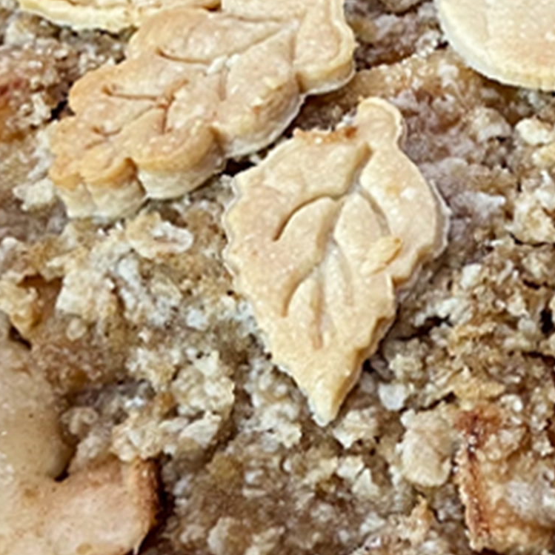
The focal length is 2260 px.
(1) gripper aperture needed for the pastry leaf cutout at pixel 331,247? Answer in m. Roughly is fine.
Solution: 0.03
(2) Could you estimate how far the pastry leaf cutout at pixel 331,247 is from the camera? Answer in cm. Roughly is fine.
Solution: 35
